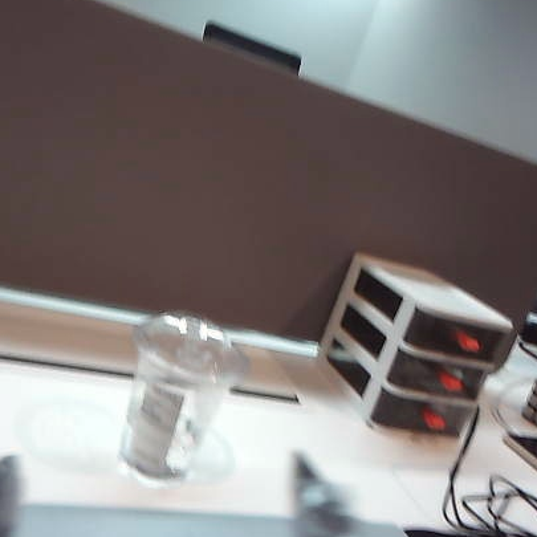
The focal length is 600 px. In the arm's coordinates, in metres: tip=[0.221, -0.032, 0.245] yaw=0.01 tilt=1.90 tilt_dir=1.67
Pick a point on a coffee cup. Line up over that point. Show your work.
Coffee cup: pixel (171, 401)
Spot straight below the gripper: below the image
Offset right in the image ≈ 0.020 m
Offset up in the image ≈ 0.329 m
Image right, in the arm's axes = (cos(yaw), sin(yaw)) = (cos(0.01), sin(0.01)) = (1.000, 0.010)
Image up, in the arm's axes = (-sin(yaw), cos(yaw)) = (-0.010, 1.000)
Move = offset right × image right + offset up × image up = 0.020 × (1.000, 0.010) + 0.329 × (-0.010, 1.000) = (0.017, 0.329) m
Target = tip + move = (0.221, -0.032) + (0.017, 0.329) = (0.238, 0.297) m
Length of the move = √(0.017² + 0.329²) = 0.329 m
Lined up before the move (within 0.02 m)? 0.329 ≥ 0.02, so no
